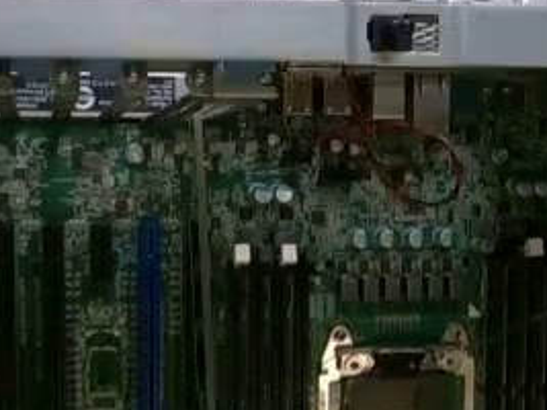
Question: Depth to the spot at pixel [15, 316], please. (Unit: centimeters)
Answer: 33.5 cm.

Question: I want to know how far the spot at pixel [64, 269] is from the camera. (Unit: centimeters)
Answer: 33.5 cm.

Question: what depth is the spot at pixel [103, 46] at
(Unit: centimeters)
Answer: 19.5 cm.

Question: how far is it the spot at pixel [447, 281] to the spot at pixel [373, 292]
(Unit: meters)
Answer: 0.038 m.

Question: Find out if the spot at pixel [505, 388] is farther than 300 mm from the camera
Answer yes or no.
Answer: Yes.

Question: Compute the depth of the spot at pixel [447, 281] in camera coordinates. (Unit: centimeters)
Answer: 38.9 cm.

